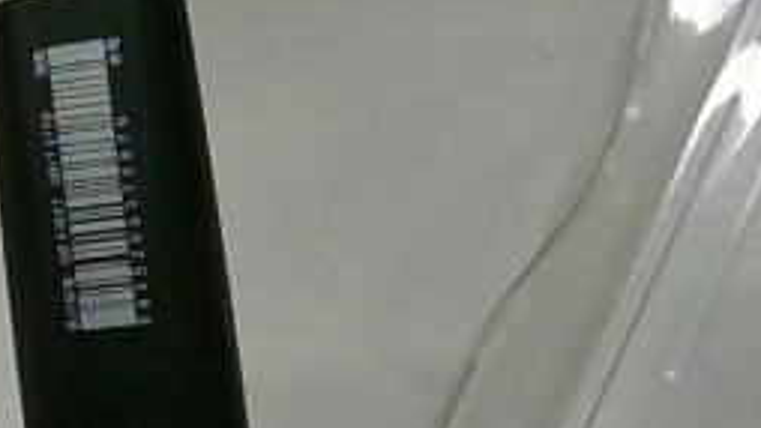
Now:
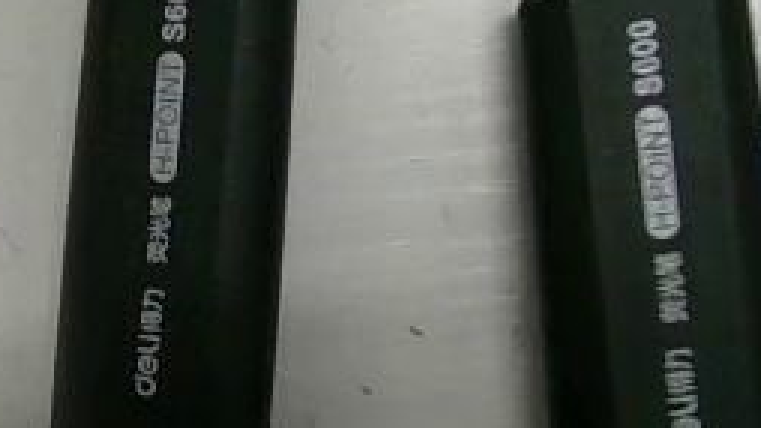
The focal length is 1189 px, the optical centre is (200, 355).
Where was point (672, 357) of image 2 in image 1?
out of view
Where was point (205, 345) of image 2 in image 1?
moved
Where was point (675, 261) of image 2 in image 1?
out of view
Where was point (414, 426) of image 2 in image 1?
out of view
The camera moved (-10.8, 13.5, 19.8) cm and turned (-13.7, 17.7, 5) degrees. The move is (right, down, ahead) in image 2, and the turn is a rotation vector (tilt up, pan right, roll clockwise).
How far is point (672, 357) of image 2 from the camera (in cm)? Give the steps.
In image 1: out of view, so can't triangulate
Depth ≈ 12.8 cm
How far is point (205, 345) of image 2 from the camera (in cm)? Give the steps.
In image 1: it moved, so can't triangulate
Depth ≈ 13.3 cm
